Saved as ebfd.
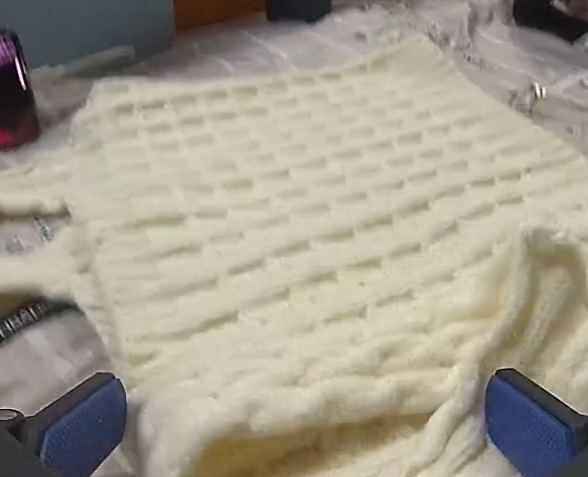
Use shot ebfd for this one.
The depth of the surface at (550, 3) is 0.483 m.
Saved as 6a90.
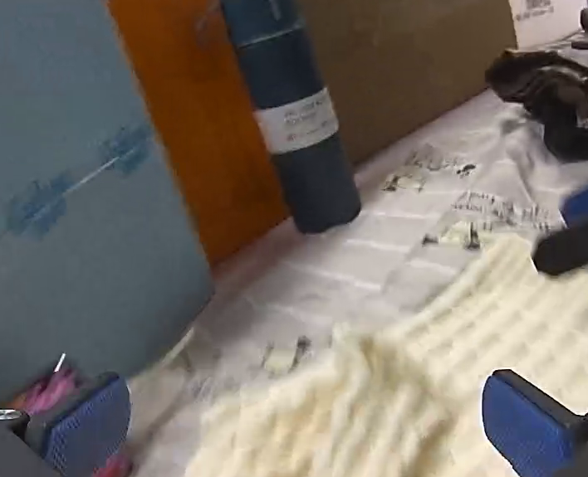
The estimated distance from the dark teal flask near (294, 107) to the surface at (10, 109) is 0.238 m.
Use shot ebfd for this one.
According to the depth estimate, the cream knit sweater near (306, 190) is 0.252 m from the camera.
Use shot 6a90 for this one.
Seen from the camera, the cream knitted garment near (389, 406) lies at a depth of 0.278 m.
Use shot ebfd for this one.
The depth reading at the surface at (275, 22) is 0.565 m.
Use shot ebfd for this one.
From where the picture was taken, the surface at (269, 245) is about 0.218 m away.
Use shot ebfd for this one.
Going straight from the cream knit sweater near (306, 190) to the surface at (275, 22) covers 0.365 m.
